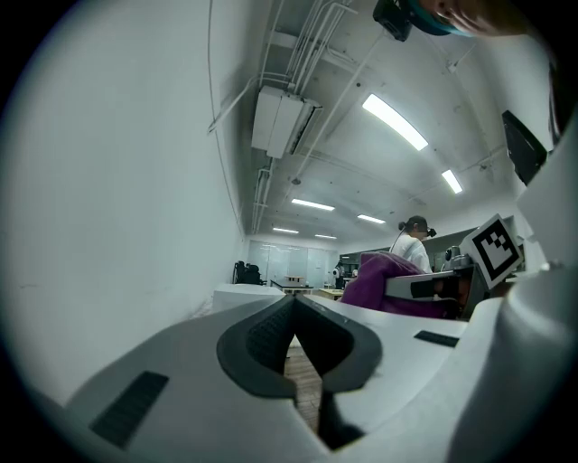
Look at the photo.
<question>Is the camera closer to the cloth located at 379,282 than to the spot at 239,164?
1) No
2) Yes</question>
<answer>2</answer>
<question>What's the camera depth reading for the spot at 396,283?
1) 57 centimetres
2) 29 centimetres
3) 14 centimetres</question>
<answer>3</answer>
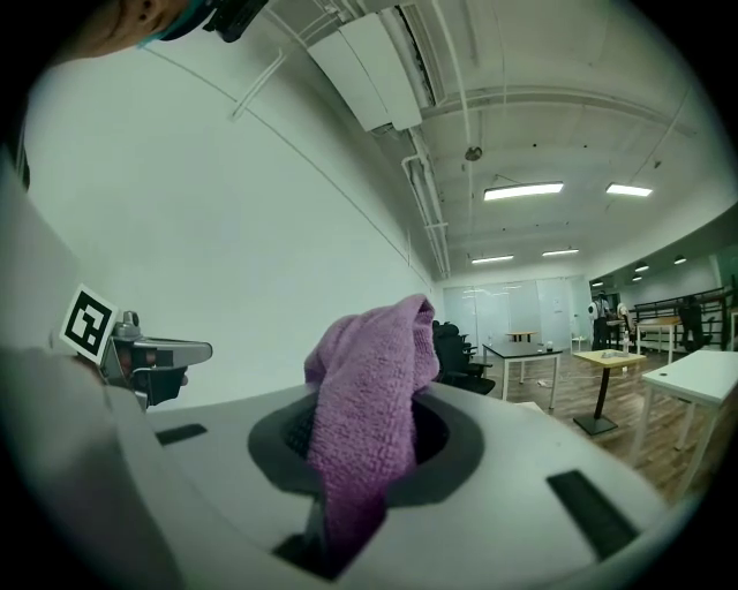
<question>Is the camera closer to the spot at 339,303 than to the spot at 302,339?
1) No
2) Yes</question>
<answer>1</answer>
<question>What's the camera depth reading for the spot at 444,342?
1) 25 centimetres
2) 103 centimetres
3) 51 centimetres
4) 208 centimetres</question>
<answer>4</answer>
